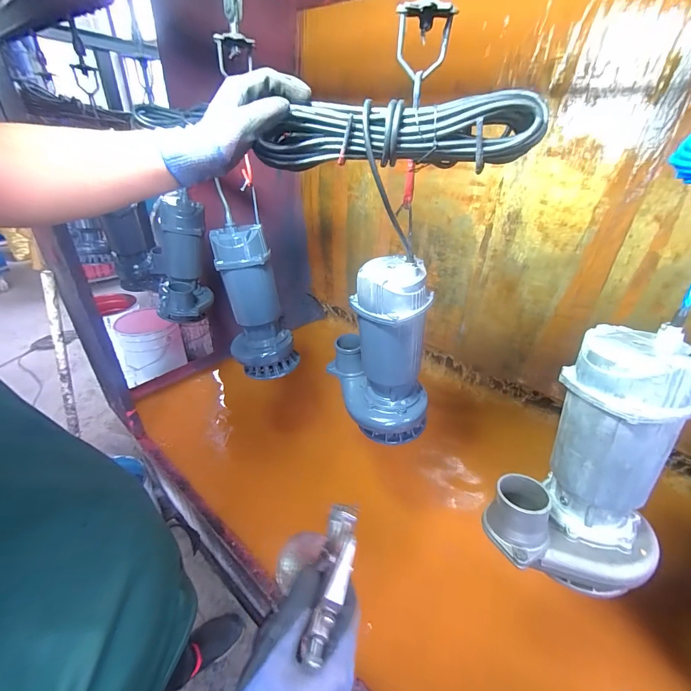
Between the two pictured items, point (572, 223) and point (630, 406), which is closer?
point (630, 406)

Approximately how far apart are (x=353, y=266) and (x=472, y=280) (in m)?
0.612

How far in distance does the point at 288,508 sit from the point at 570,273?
3.951 ft

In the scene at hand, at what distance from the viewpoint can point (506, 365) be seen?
1.385m

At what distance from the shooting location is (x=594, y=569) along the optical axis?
465 millimetres

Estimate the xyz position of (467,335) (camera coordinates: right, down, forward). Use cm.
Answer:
(52.1, -4.1, 143.0)

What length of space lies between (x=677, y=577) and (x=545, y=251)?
3.283 feet

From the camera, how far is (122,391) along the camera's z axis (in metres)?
1.202

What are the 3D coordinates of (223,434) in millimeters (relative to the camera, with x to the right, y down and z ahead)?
(-553, 403, 1517)

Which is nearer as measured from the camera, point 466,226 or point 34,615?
point 34,615

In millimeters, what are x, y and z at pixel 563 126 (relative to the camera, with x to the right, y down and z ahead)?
(633, -638, 970)

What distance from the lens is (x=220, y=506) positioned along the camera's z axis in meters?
1.225

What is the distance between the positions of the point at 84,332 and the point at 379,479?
3.682 ft

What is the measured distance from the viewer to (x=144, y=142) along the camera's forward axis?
1.285 ft

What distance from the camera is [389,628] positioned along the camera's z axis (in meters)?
0.787

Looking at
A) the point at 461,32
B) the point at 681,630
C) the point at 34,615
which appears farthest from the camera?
the point at 461,32

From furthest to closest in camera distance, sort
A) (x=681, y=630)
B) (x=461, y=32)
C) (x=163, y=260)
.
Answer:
(x=163, y=260) → (x=461, y=32) → (x=681, y=630)

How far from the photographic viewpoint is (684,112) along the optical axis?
0.797 meters

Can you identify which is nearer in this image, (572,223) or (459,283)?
(572,223)

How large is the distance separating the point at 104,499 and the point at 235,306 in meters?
0.572

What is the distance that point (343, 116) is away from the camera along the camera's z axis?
16.46 inches

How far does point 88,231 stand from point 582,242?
188.8cm

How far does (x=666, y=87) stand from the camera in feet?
2.698
